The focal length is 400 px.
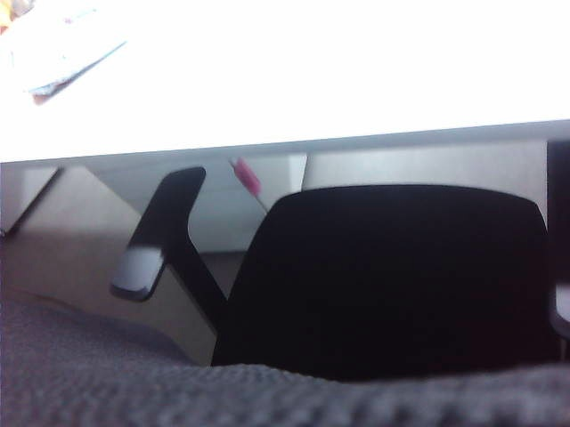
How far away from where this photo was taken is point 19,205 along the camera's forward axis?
2.069 metres

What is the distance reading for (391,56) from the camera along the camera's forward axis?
445mm

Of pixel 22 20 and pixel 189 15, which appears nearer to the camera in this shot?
pixel 189 15

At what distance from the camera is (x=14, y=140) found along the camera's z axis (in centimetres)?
73.3

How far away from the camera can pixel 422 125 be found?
1.210 feet

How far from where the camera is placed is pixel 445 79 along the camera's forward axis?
39.1 centimetres

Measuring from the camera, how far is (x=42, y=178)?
7.022 feet

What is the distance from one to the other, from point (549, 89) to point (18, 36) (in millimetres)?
1353

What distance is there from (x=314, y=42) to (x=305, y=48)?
1.4 centimetres

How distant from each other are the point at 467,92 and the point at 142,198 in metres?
1.005

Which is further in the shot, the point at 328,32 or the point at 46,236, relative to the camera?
the point at 46,236

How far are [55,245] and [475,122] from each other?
6.521ft

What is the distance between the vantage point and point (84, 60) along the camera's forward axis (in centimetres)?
76.6

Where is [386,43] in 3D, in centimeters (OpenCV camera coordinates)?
(10.9, -19.3, 46.3)

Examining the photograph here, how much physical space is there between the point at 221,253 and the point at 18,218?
131.0cm

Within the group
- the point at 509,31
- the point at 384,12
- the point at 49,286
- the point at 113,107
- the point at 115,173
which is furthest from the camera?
the point at 49,286

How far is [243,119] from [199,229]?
834 millimetres

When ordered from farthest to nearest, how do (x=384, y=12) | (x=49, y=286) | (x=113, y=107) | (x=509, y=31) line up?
(x=49, y=286) > (x=113, y=107) > (x=384, y=12) > (x=509, y=31)

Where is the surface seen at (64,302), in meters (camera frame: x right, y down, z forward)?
(-0.907, 0.362, 1.638)

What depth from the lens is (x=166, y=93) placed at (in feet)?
1.988

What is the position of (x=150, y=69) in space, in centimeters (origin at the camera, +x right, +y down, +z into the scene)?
(-23.2, -23.8, 67.9)

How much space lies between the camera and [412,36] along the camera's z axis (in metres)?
0.451

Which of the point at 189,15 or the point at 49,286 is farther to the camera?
the point at 49,286
